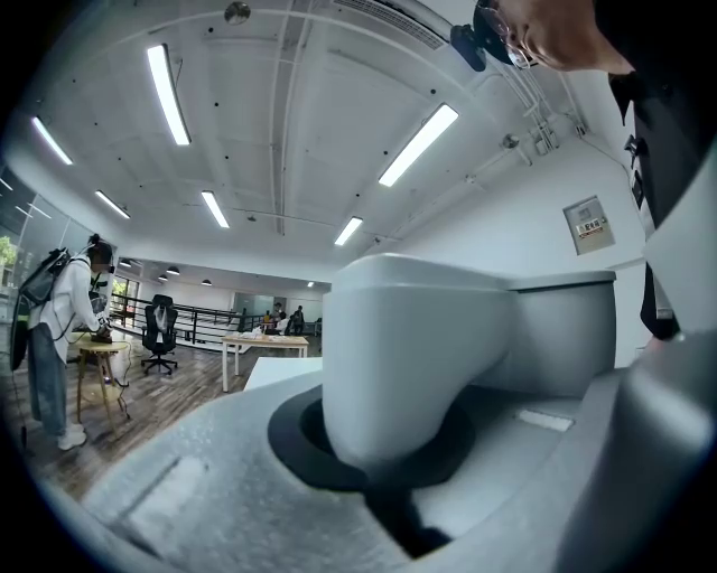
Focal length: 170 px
**Estimate the camera's range to the surface at 389,161. Measure in cm. A rough figure will do. Just the number.**
213

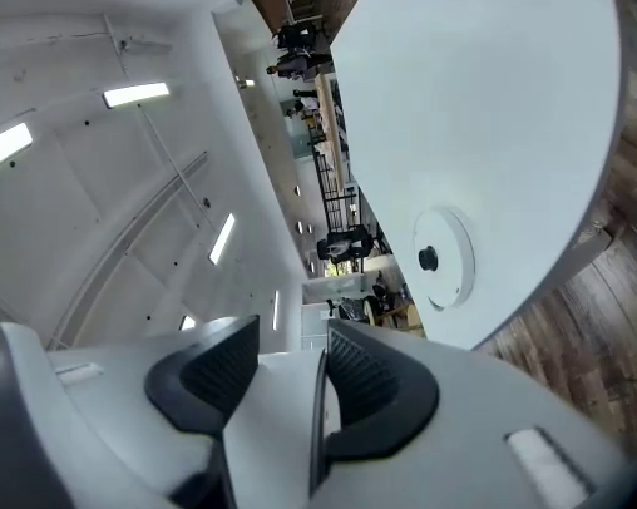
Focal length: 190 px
**Estimate the camera's range to the surface at 258,251. Measure in cm. A rough figure will do. Just the number.**
571

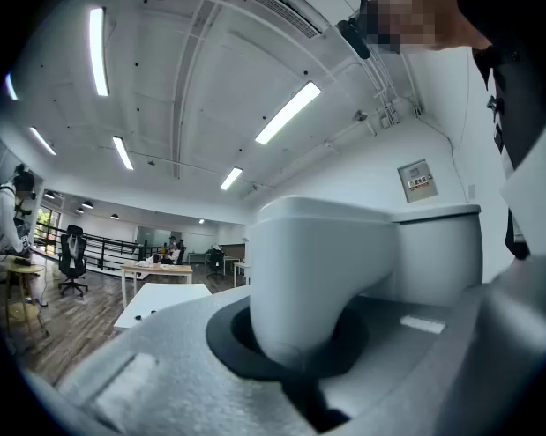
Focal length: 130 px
**Estimate the camera's range to the surface at 369,122. Measure in cm. A rough figure will do. Just the number.**
146

